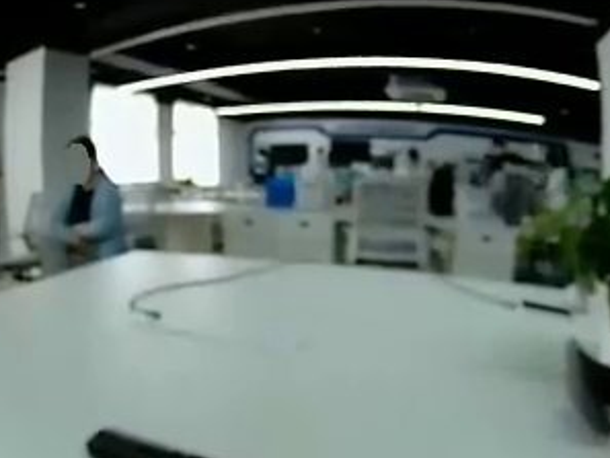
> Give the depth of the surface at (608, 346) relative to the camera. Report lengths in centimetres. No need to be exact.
59 centimetres.
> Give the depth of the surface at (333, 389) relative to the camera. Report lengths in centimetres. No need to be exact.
47 centimetres.
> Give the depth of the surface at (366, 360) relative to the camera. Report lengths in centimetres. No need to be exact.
56 centimetres.
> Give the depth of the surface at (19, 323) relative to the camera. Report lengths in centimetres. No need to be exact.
64 centimetres.
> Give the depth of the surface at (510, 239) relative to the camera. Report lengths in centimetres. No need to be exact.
240 centimetres.
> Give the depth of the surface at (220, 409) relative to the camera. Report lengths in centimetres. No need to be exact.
42 centimetres.
